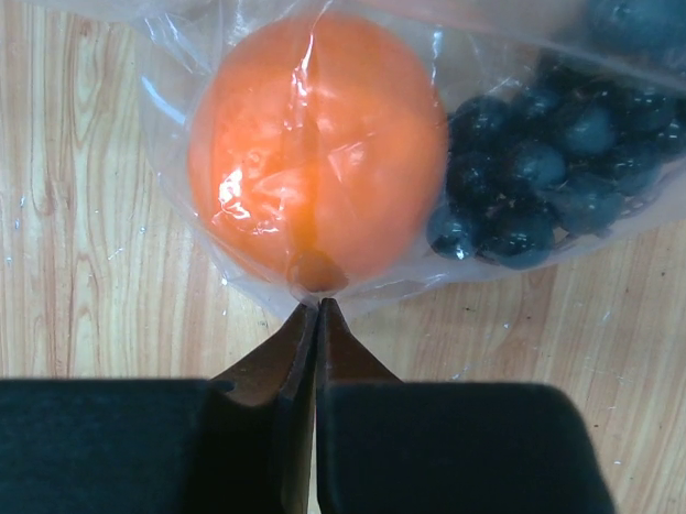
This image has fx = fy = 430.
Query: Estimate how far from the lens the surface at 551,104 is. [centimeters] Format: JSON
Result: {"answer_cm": 14.5}
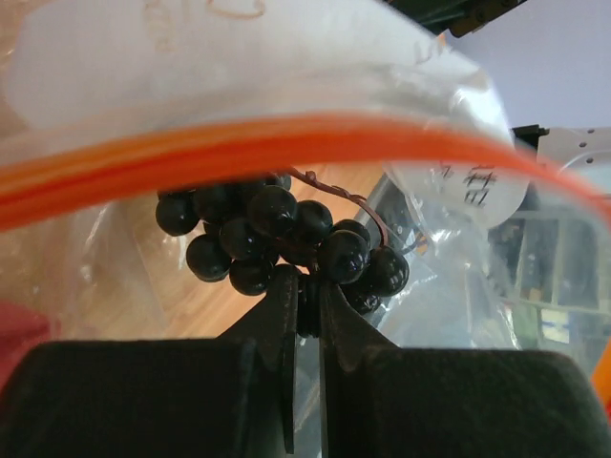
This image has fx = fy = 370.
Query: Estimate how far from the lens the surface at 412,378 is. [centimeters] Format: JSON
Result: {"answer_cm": 3.2}
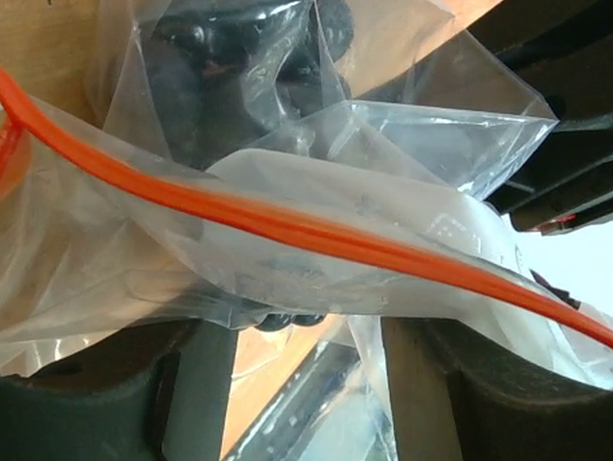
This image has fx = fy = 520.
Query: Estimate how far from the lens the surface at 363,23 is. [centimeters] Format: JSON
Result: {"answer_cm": 12.3}
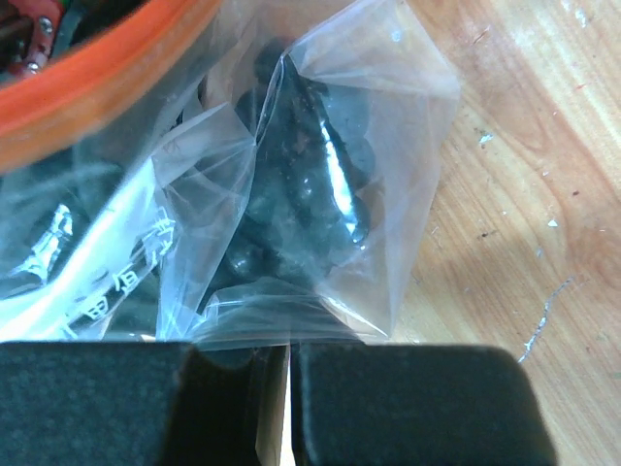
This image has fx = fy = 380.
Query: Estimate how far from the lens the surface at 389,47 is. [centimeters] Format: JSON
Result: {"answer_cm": 11.2}
